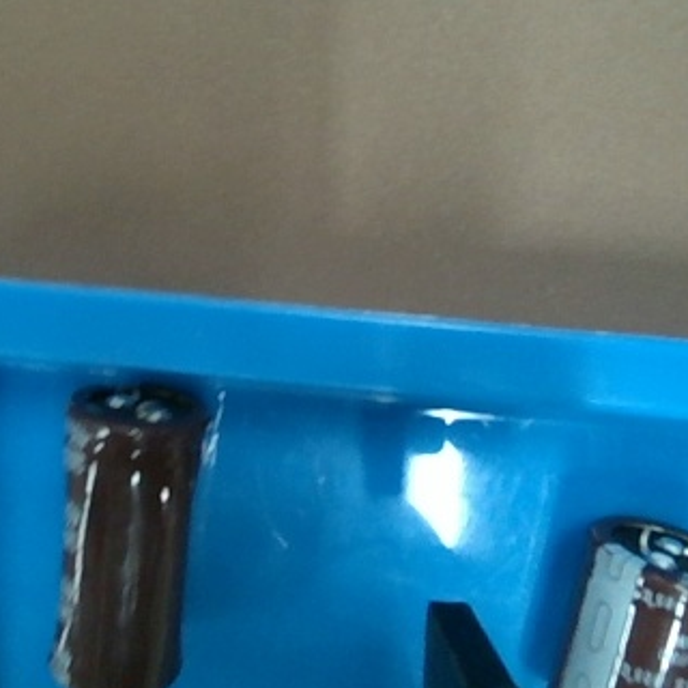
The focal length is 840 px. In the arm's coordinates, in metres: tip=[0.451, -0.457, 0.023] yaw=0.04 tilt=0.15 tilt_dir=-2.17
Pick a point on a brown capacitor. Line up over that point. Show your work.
Brown capacitor: pixel (123, 538)
Going straight down, the gripper lands at: (185, 628)
Gap right in the picture ≈ -0.010 m
Gap up in the picture ≈ 0.024 m
Picture right, in the arm's axes = (cos(yaw), sin(yaw)) = (cos(0.04), sin(0.04)) = (0.999, 0.040)
Picture up, in the arm's axes = (-sin(yaw), cos(yaw)) = (-0.040, 0.999)
Move = gap right × picture right + gap up × picture up = -0.010 × (0.999, 0.040) + 0.024 × (-0.040, 0.999) = (-0.011, 0.024) m
Goal = tip + move = (0.451, -0.457) + (-0.011, 0.024) = (0.440, -0.433) m
Length of the move = √((-0.011)² + 0.024²) = 0.026 m
Lined up before moving (within 0.02 m)? 0.026 ≥ 0.02, so no
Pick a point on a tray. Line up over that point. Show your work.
Tray: pixel (396, 345)
Going straight down, the gripper lands at: (185, 628)
Gap right in the picture ≈ 0.040 m
Gap up in the picture ≈ 0.061 m
Picture right, in the arm's axes = (cos(yaw), sin(yaw)) = (cos(0.04), sin(0.04)) = (0.999, 0.040)
Picture up, in the arm's axes = (-sin(yaw), cos(yaw)) = (-0.040, 0.999)
Move = gap right × picture right + gap up × picture up = 0.040 × (0.999, 0.040) + 0.061 × (-0.040, 0.999) = (0.038, 0.063) m
Goal = tip + move = (0.451, -0.457) + (0.038, 0.063) = (0.489, -0.394) m
Length of the move = √(0.038² + 0.063²) = 0.074 m
Lined up before moving (within 0.02 m)? 0.074 ≥ 0.02, so no
